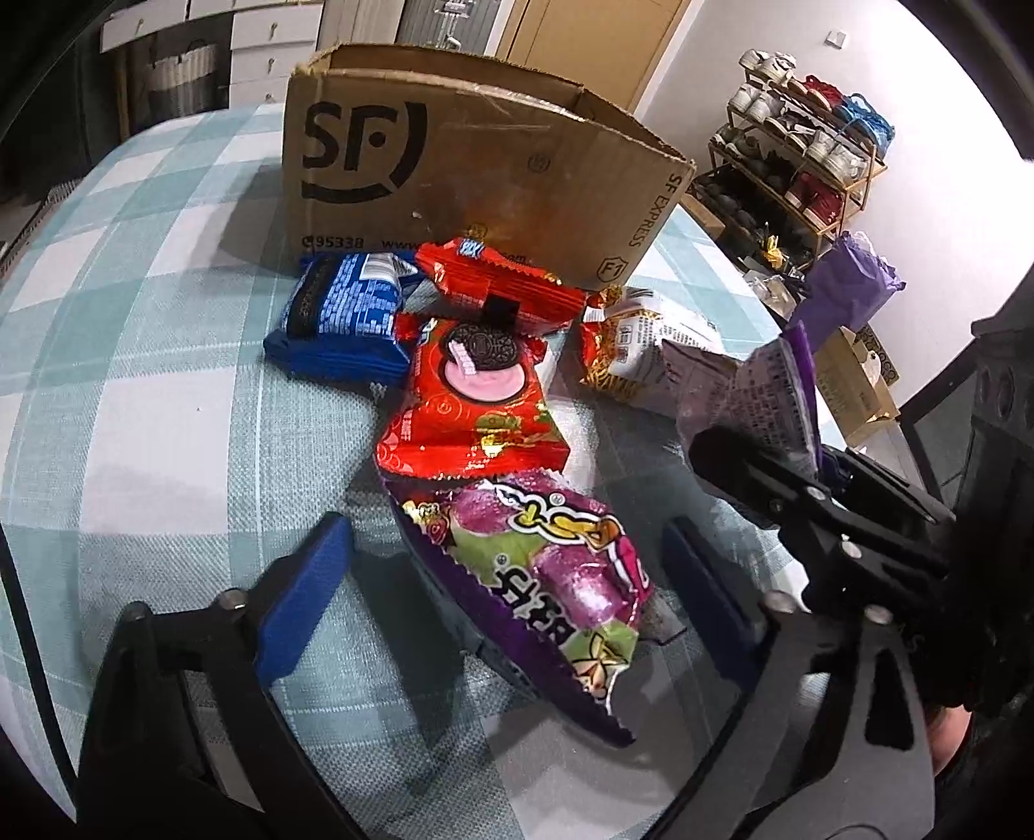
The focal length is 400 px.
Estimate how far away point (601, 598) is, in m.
0.074
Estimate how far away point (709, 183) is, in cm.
138.9
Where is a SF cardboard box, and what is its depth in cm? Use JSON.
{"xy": [407, 147], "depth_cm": 13.6}
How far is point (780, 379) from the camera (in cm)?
10.2
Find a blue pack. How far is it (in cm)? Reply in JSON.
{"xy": [335, 331], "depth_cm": 13.6}
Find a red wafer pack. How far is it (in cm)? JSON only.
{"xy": [504, 293], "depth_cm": 14.5}
